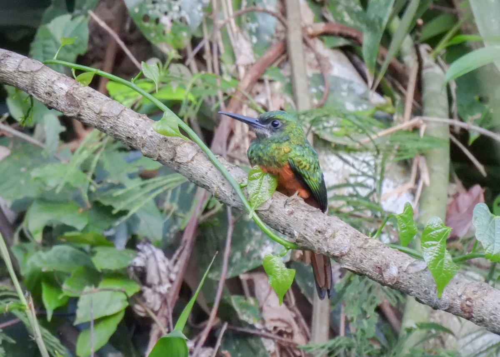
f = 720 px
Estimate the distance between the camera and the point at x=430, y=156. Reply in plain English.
Its depth is about 96.3 cm.
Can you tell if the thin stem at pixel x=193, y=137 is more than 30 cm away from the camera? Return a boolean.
true
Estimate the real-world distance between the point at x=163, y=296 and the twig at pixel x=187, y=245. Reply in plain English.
Straight line: 6.4 cm.
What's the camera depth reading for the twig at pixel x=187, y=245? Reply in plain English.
Around 83.9 cm.
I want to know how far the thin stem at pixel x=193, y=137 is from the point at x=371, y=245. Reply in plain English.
About 15.4 cm, straight-line.
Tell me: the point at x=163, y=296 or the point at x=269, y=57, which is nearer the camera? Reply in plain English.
The closer one is the point at x=163, y=296.
